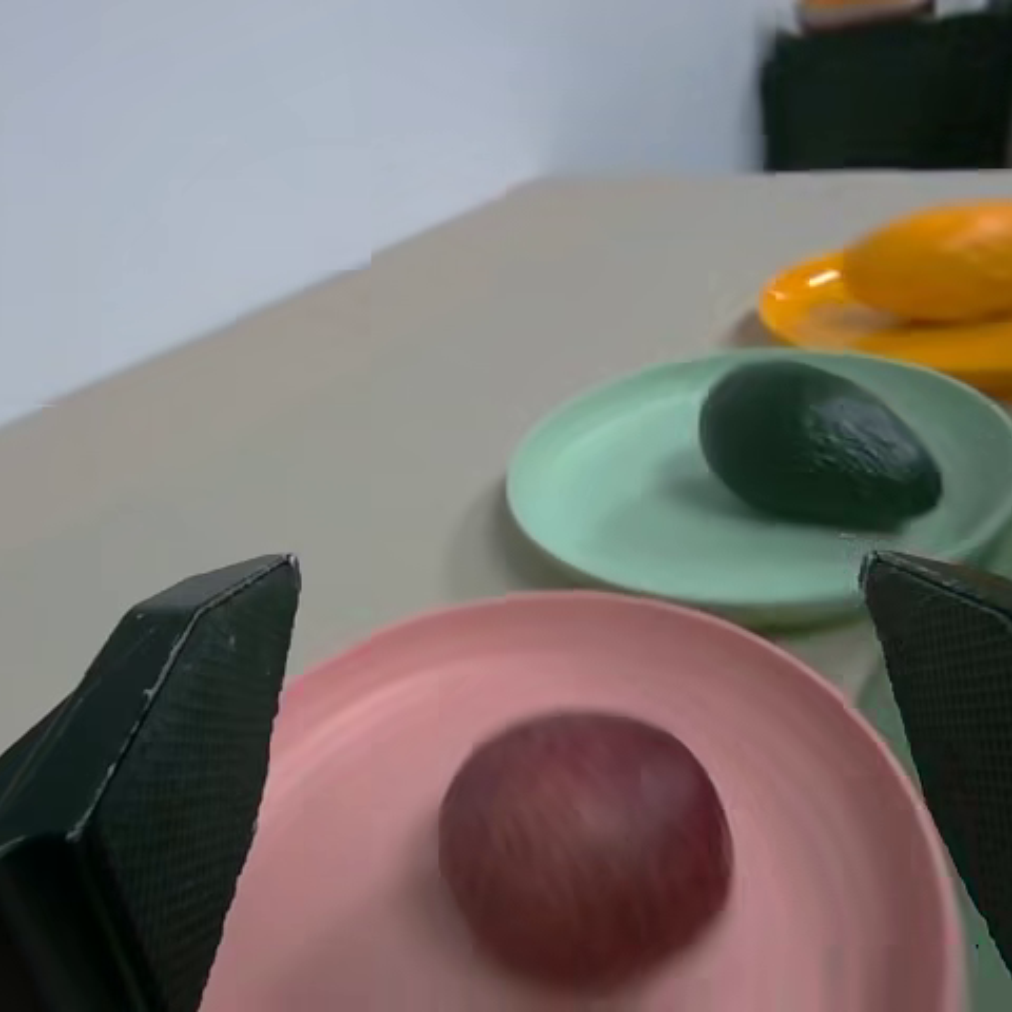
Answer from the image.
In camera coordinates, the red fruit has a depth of 6 in.
